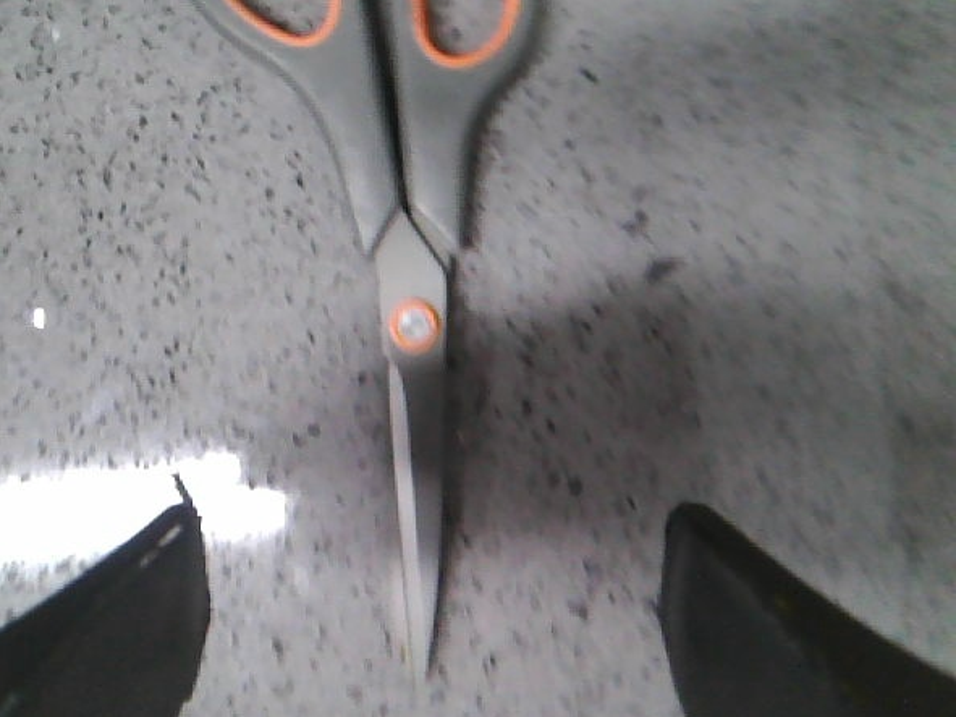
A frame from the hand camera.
[request] The scissors at x=403, y=162 sideways from the fingers: how far, in inches?
[reply] 0.3 inches left
[request] Robot, how far forward along the gripper's pointing direction is the scissors at x=403, y=162 from your fingertips, in inches?
[reply] ~3.1 inches
